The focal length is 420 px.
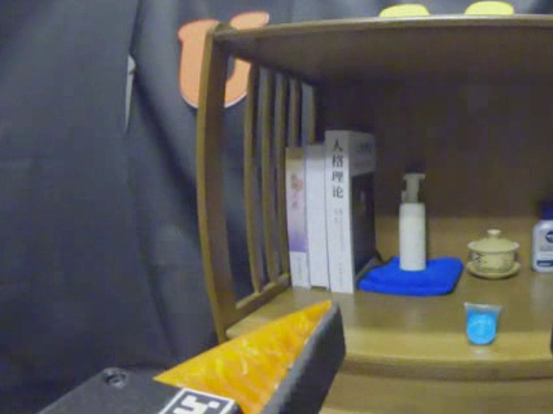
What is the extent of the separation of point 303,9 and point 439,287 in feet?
2.96

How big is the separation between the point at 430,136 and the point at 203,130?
405 mm

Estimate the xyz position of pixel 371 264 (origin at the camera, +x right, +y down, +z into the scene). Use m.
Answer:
(0.150, 0.109, 0.670)

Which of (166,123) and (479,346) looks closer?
(479,346)

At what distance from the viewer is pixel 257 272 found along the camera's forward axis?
55.7 centimetres

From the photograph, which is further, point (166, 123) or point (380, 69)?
point (166, 123)

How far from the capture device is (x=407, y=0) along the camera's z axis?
0.93 meters

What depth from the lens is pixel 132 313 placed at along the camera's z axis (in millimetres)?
1151

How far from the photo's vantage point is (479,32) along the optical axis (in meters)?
0.33

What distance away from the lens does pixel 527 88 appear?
559 mm

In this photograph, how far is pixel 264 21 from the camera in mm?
1078

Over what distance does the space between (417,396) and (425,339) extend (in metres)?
0.12

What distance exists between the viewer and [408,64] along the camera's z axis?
487 mm

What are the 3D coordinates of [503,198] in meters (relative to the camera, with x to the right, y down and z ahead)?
(0.366, -0.010, 0.609)

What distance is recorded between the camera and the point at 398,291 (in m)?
0.57

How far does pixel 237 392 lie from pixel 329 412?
0.43m

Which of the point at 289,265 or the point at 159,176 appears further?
the point at 159,176
